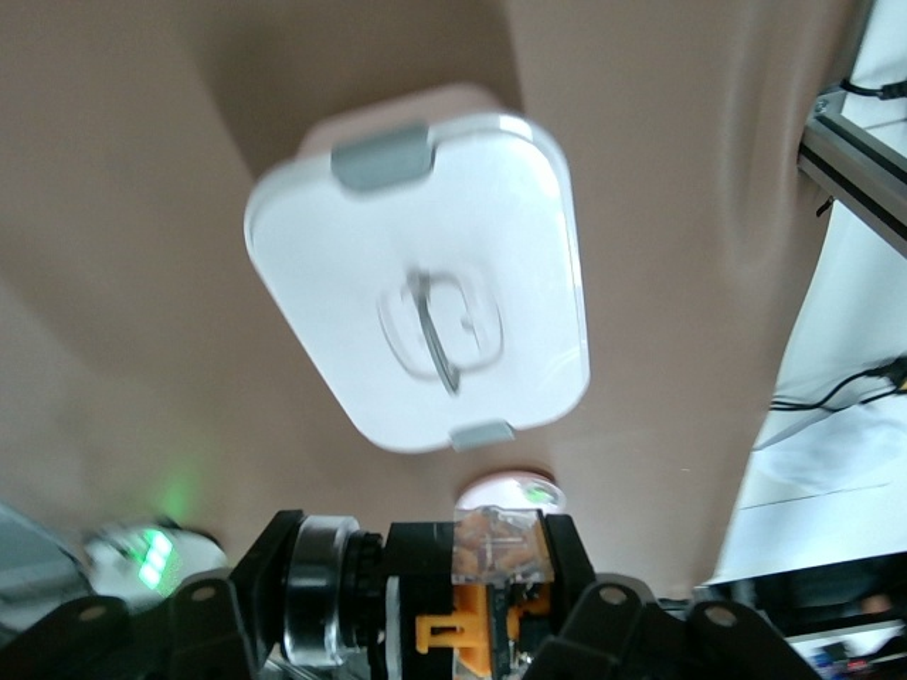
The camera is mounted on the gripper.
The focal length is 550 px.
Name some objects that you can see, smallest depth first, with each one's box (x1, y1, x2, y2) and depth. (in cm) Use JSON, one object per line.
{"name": "white plastic storage container", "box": [245, 86, 590, 453], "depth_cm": 40.6}
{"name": "white device with green light", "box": [84, 524, 227, 608], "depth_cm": 91.0}
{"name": "white round device", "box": [456, 470, 565, 513], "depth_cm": 93.2}

